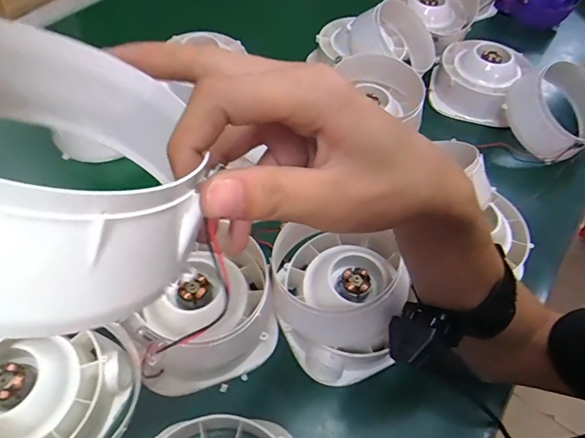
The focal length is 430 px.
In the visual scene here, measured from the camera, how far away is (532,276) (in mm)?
488

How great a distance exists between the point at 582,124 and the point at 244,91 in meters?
0.639

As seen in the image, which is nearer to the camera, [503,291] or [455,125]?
[503,291]

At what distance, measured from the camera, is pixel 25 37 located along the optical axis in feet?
0.604

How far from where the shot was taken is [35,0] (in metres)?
0.703

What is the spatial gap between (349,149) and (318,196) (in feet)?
0.083

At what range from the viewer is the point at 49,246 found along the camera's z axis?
12.0 centimetres

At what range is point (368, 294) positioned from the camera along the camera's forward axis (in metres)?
0.391

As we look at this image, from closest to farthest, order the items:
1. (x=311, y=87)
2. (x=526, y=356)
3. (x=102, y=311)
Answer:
(x=102, y=311) < (x=311, y=87) < (x=526, y=356)

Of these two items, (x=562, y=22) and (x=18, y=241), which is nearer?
(x=18, y=241)

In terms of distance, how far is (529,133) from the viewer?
1.808 ft

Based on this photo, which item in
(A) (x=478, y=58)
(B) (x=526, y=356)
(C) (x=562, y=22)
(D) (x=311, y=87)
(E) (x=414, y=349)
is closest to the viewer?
(D) (x=311, y=87)

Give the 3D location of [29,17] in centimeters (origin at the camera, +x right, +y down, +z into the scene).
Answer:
(-42.9, -32.9, 70.2)

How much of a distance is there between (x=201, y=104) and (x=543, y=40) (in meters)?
0.847

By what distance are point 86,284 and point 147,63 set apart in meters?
0.111

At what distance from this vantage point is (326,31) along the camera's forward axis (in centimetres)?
64.7

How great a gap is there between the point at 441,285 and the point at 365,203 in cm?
14.2

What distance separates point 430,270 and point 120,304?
19.5 cm

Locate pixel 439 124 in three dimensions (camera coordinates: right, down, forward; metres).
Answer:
(0.218, -0.140, 0.638)

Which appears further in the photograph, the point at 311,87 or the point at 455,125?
the point at 455,125

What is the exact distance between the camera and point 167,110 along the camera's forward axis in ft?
0.647

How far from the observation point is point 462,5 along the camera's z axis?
70.5cm

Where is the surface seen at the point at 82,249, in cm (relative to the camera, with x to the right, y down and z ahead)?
(-6.1, 0.9, 12.4)
